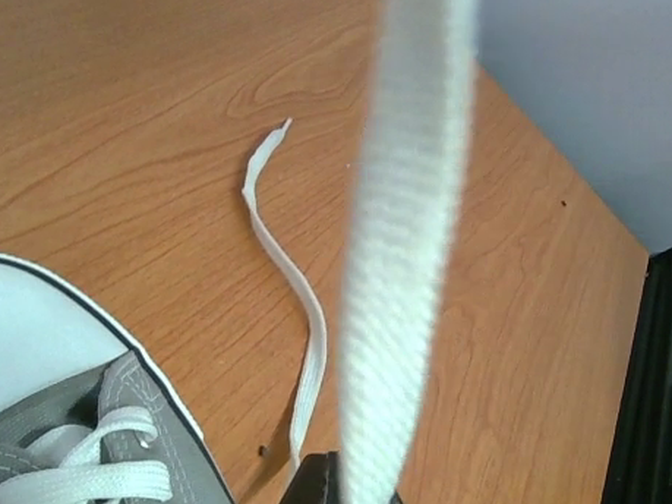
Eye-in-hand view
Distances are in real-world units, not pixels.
Measured point to point, the spot at 65,8 and the spot at 453,495 are 31.3 centimeters apart.
The distance between the camera and the spot at 330,336 comes out to 28.7 centimeters.
The spot at 65,8 lies at roughly 29.7 centimeters from the camera.
